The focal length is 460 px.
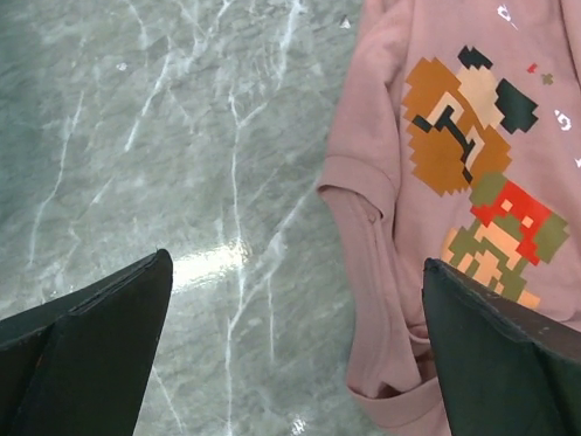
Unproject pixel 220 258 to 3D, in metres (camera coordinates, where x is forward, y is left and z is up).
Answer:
(0.328, 0.049, -0.029)

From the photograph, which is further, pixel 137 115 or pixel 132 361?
pixel 137 115

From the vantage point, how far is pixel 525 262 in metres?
0.332

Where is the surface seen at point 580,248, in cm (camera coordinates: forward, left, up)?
(33.6, -22.2, -2.3)

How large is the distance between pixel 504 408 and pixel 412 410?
23.6 centimetres

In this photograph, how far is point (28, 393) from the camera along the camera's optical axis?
80 mm

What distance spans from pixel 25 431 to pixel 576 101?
0.417 meters

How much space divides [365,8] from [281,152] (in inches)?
5.15

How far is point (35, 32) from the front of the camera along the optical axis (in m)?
0.353

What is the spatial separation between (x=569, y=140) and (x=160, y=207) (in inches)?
12.68

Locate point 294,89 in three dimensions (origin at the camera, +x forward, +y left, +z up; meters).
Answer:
(0.352, -0.003, 0.099)

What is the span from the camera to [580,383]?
0.060 metres

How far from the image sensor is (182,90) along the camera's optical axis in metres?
0.349

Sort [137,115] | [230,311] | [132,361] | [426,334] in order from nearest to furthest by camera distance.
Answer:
[132,361], [426,334], [230,311], [137,115]

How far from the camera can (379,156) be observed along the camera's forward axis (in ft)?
1.012

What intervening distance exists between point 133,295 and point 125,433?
0.035m

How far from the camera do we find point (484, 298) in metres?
0.105

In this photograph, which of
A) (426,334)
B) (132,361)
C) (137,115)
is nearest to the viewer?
(132,361)

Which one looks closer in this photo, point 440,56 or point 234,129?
point 440,56

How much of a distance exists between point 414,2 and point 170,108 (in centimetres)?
19.3

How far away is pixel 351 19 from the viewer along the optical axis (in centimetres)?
36.5

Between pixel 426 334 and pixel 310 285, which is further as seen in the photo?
pixel 310 285

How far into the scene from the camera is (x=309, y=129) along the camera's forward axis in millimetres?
347
